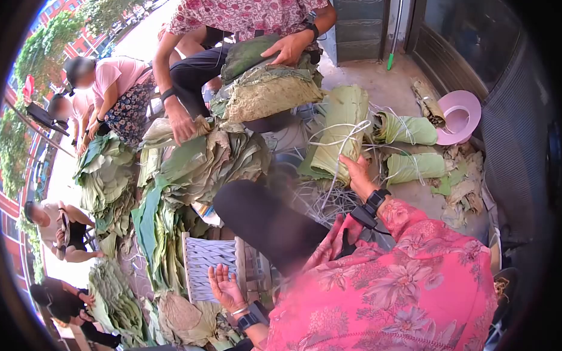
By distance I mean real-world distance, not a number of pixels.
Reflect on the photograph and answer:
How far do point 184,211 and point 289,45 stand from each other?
710 mm

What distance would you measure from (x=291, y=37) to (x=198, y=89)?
0.543 m

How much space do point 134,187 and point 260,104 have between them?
1.082 meters

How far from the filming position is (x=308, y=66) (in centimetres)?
48.5

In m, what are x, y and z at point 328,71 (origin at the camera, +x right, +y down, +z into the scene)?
(0.269, -0.573, 0.888)

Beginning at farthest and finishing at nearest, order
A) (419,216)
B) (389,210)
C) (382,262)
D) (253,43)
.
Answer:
(253,43) > (389,210) > (419,216) > (382,262)

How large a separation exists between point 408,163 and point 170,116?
85.8cm

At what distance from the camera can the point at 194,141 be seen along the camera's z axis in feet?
2.236

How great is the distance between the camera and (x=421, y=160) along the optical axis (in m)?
0.567

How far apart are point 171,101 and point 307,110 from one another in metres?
0.632

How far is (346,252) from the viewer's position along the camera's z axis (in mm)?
357

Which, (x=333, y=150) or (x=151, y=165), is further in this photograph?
(x=151, y=165)

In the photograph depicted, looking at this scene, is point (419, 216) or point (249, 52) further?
point (249, 52)

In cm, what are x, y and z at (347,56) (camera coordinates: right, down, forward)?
(35.2, -61.5, 77.4)

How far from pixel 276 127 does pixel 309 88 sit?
47.0 centimetres

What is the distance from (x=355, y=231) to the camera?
40.9 cm

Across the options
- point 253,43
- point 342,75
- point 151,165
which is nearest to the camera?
point 253,43

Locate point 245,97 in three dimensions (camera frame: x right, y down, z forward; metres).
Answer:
(-0.081, -0.180, 0.396)

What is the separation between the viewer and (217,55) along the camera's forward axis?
60.8 cm

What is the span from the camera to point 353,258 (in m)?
0.300

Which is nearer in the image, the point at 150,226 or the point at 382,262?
the point at 382,262

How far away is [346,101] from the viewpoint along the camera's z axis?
493 mm

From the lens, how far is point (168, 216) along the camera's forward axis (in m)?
0.632
